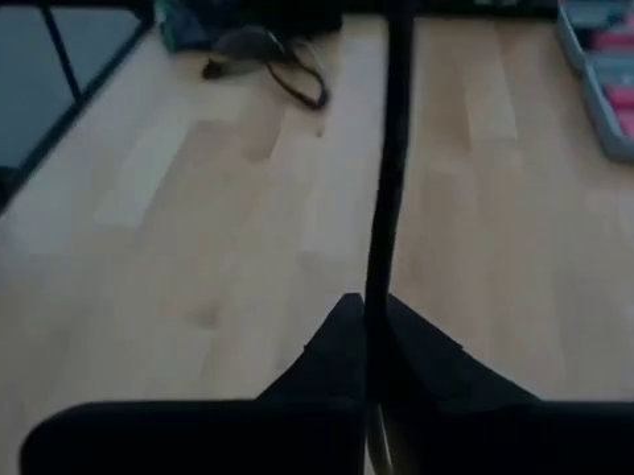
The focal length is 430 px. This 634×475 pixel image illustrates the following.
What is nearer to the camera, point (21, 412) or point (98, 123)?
point (21, 412)

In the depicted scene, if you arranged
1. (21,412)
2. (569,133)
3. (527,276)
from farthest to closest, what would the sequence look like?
(569,133) > (527,276) > (21,412)

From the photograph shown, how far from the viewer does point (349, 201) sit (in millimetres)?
343

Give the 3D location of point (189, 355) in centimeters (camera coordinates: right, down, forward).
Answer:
(-7.8, 7.3, 26.7)

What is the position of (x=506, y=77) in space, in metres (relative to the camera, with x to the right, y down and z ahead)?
(0.198, -0.167, 0.442)

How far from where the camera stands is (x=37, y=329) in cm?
28.5

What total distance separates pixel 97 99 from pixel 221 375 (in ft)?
1.136

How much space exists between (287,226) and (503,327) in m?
0.167

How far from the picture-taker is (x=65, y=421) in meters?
0.035

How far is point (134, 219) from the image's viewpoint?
34.3 cm

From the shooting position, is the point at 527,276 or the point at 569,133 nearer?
the point at 527,276

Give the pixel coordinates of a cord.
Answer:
(374,297)

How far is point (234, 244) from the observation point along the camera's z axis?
0.320 m

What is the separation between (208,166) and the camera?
1.237 feet

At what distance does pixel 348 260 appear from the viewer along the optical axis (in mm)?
306

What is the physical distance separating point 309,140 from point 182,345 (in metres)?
0.213

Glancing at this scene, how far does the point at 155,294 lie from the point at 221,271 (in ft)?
0.154

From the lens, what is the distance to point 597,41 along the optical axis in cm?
44.1
